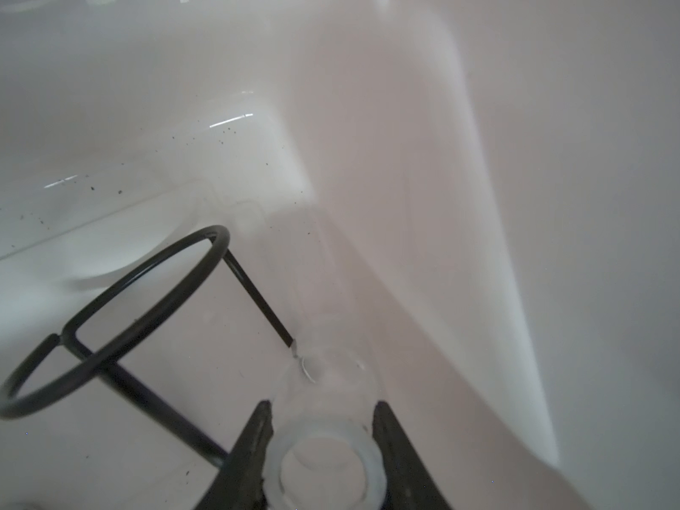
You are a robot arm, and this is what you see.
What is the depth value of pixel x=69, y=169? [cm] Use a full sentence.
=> The range from the camera to pixel x=69, y=169 is 13.1 cm.
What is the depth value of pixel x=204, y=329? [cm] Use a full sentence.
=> The camera sees pixel x=204, y=329 at a depth of 16.2 cm.
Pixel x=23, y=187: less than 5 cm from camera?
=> no
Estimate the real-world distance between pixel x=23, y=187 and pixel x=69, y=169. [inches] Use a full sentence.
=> The estimated distance from pixel x=69, y=169 to pixel x=23, y=187 is 0.8 in.
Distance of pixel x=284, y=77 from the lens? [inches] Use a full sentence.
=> In camera coordinates, pixel x=284, y=77 has a depth of 6.3 in.
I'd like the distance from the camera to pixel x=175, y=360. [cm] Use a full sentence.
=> The distance between the lens and pixel x=175, y=360 is 15.8 cm.
